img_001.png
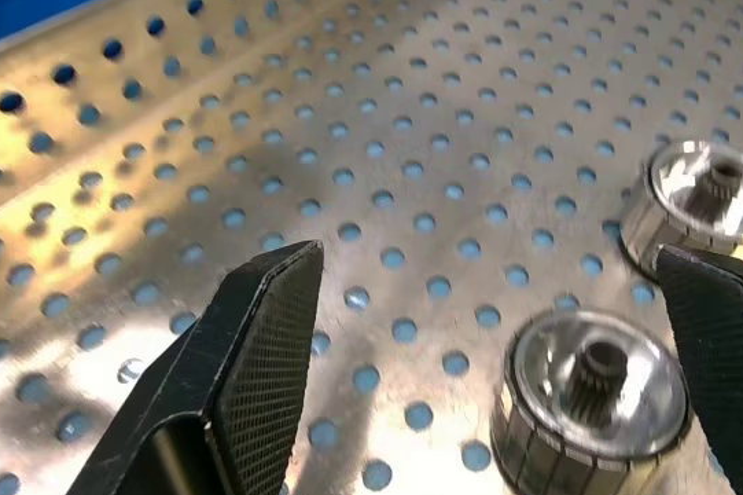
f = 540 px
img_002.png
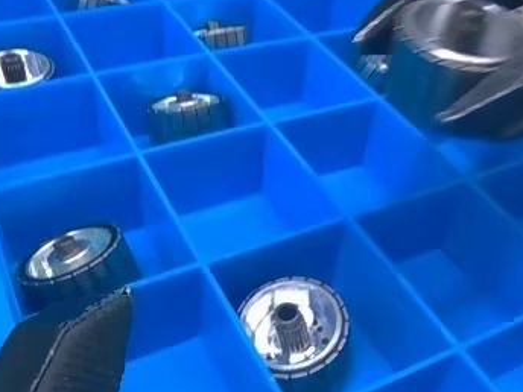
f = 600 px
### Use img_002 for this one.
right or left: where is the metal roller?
Right

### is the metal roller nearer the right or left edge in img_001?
Right

